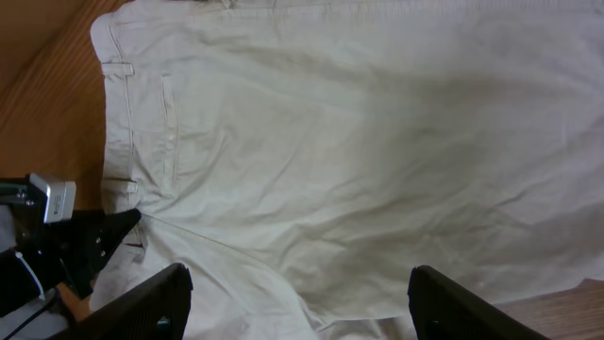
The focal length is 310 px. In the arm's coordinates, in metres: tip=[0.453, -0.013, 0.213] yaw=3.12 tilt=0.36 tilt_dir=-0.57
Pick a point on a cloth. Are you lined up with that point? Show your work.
Cloth: at (355, 141)
Spot straight below the gripper: (369, 152)
Offset right in the image ≈ -0.014 m
Offset up in the image ≈ 0.011 m
Image right, in the arm's axes = (cos(yaw), sin(yaw)) = (cos(3.12), sin(3.12)) = (-1.000, 0.022)
Image up, in the arm's axes = (-sin(yaw), cos(yaw)) = (-0.022, -1.000)
Move = offset right * image right + offset up * image up = -0.014 * (-1.000, 0.022) + 0.011 * (-0.022, -1.000) = (0.014, -0.011) m
Target = tip + move = (0.453, -0.013) + (0.014, -0.011) = (0.467, -0.024) m
Length of the move = sqrt(0.014^2 + (-0.011)^2) = 0.018 m
Lined up (within 0.02 m)? 0.018 < 0.02, so yes
